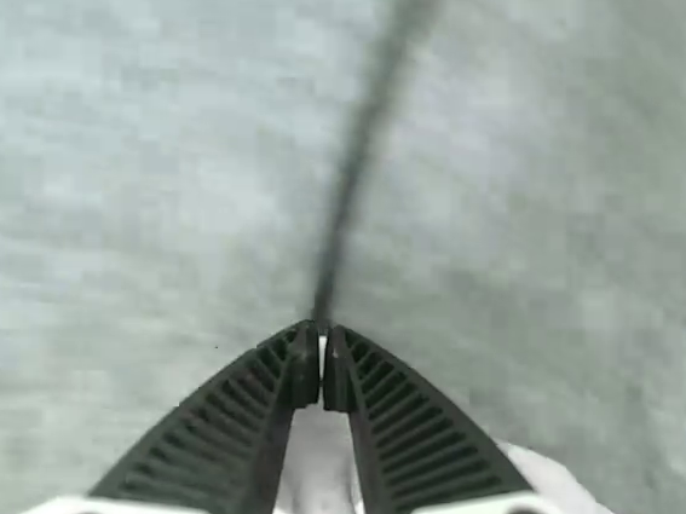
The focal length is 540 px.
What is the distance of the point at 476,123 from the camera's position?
0.130 metres

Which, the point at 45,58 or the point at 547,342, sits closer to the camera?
the point at 45,58

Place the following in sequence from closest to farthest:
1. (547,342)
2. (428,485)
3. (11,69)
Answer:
(428,485), (11,69), (547,342)

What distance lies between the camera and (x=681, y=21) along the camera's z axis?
129 mm

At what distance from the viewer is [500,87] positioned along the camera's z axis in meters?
0.129

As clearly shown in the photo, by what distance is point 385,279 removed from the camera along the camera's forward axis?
0.443ft

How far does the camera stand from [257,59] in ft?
0.405

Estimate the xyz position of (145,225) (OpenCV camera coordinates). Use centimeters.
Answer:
(-4.5, -0.7, 12.8)

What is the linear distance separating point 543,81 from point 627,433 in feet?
0.320

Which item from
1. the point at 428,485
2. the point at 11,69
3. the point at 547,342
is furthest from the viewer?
the point at 547,342

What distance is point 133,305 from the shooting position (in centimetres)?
13.1

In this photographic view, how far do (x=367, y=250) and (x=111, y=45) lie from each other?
0.239ft

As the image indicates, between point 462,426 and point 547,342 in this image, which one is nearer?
point 462,426

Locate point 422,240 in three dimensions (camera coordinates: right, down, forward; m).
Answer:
(0.020, -0.004, 0.134)

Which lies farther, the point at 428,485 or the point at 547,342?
the point at 547,342

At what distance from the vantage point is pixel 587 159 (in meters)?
0.133

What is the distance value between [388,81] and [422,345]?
65 mm

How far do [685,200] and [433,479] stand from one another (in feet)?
0.337

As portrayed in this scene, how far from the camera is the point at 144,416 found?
137 millimetres

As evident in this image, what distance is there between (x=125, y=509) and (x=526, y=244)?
0.341 ft

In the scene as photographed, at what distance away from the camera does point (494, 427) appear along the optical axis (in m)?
0.145

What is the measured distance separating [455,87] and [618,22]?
0.043 metres

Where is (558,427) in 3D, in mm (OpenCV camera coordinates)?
(58, 46, 146)
